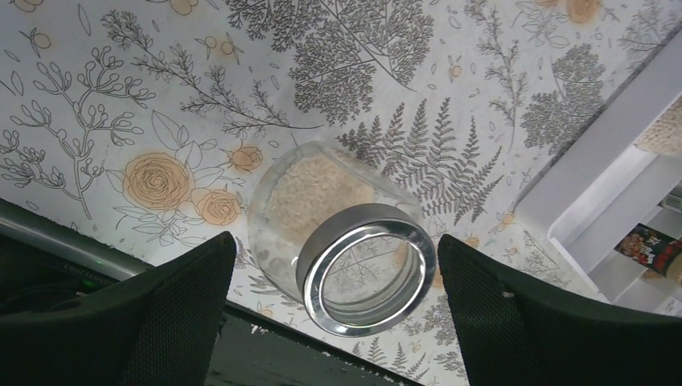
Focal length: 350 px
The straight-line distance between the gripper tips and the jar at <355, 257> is 1.8 cm.
